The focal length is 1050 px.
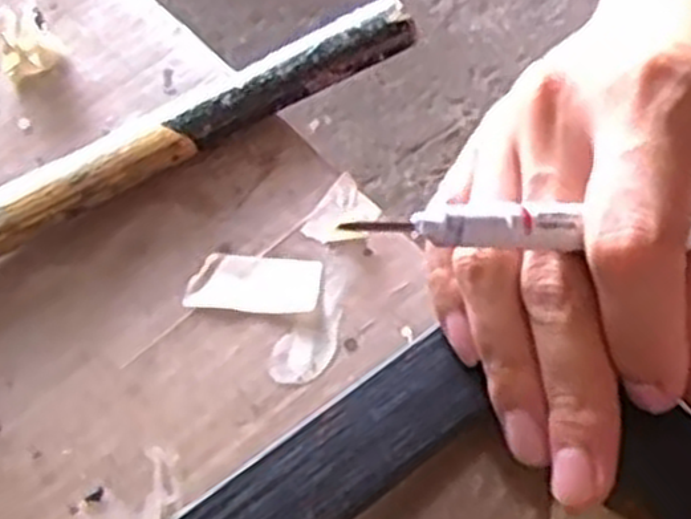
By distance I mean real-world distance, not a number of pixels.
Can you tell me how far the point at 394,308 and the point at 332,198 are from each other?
4.2 centimetres

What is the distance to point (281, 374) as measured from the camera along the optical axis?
0.295 meters

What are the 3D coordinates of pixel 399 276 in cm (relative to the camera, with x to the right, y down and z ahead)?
(1.6, 0.5, 30.7)

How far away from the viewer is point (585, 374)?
247 mm

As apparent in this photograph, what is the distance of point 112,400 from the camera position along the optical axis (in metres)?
0.299

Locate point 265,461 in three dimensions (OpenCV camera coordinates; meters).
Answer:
(-0.020, 0.050, 0.260)

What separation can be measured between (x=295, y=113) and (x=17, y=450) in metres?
0.992

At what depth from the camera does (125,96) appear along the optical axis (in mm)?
351

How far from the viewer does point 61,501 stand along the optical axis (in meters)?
0.286

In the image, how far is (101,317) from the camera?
31.2 cm

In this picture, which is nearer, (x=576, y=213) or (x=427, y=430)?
(x=576, y=213)

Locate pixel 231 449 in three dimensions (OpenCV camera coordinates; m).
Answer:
(-0.031, 0.052, 0.289)

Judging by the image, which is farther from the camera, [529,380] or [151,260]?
[151,260]

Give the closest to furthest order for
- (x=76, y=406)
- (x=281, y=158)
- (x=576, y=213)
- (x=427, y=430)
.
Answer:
1. (x=576, y=213)
2. (x=427, y=430)
3. (x=76, y=406)
4. (x=281, y=158)

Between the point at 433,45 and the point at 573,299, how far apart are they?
111.1 centimetres

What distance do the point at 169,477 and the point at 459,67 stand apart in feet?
3.565

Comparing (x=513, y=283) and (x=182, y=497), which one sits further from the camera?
(x=182, y=497)

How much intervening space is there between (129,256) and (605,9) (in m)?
0.164

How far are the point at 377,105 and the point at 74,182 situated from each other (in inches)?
39.26

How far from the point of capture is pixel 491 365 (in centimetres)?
25.9

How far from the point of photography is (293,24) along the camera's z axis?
1.469 meters

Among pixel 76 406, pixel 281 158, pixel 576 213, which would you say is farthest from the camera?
pixel 281 158

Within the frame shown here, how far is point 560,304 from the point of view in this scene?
0.810ft
